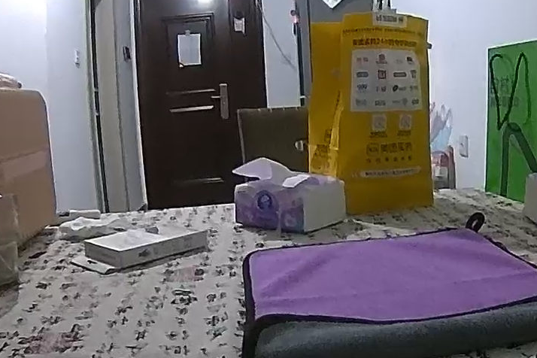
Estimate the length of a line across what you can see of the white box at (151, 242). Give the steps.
Physical size ~ 15.3 cm
Edges: (89, 258), (205, 229)
Apparent size = sqrt((205 - 89)**2 + (258 - 229)**2) = 120 px
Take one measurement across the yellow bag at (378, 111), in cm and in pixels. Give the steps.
Physical size ~ 18.8 cm
Edges: (309, 114), (427, 110)
Apparent size = sqrt((427 - 309)**2 + (114 - 110)**2) = 118 px
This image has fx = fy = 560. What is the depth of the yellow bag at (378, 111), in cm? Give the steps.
Distance = focal length * physical size / apparent size = 560 * 18.8 / 118 = 89.2 cm
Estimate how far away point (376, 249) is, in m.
0.64
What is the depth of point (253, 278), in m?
0.56
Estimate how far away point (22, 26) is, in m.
2.65
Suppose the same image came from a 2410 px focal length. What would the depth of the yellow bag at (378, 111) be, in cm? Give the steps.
Distance = focal length * physical size / apparent size = 2410 * 18.8 / 118 = 384.0 cm
